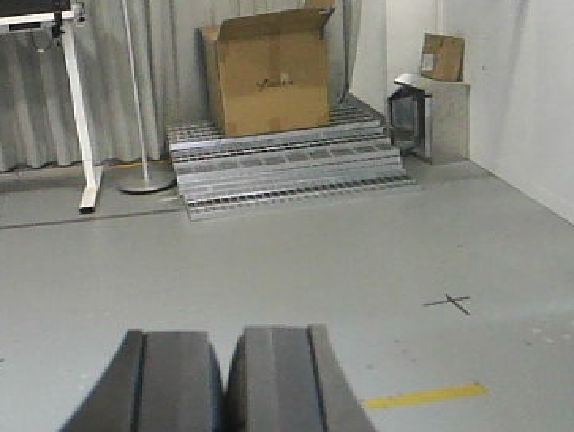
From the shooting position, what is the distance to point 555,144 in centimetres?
292.2

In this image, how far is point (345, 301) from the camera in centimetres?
235.5

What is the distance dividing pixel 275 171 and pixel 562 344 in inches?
61.45

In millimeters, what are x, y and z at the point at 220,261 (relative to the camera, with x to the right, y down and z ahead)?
(-230, 160, 2709)

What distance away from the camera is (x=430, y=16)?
398.8 cm

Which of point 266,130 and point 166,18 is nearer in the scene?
point 266,130

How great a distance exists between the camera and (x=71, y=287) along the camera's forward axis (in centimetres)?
256.6

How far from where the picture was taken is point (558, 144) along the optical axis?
9.542ft

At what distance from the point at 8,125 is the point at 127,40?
80.2 centimetres

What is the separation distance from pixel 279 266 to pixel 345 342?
0.58m

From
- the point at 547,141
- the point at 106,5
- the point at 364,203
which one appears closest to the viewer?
the point at 547,141

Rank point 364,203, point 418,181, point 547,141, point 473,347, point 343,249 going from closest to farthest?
point 473,347 < point 343,249 < point 547,141 < point 364,203 < point 418,181

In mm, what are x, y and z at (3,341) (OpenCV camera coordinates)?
(-817, 362, 2228)

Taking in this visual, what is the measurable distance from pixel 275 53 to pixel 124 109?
953mm

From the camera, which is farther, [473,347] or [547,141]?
[547,141]

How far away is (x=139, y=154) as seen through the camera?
4.03 metres

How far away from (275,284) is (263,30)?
52.30 inches

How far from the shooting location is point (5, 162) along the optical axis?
389.2 cm

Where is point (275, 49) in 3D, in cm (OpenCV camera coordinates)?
(-4.8, -73.3, 342.9)

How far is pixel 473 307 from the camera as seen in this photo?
89.80 inches

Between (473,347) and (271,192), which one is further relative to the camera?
(271,192)

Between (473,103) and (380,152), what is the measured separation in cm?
50.7

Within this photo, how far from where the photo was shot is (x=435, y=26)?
393.3cm
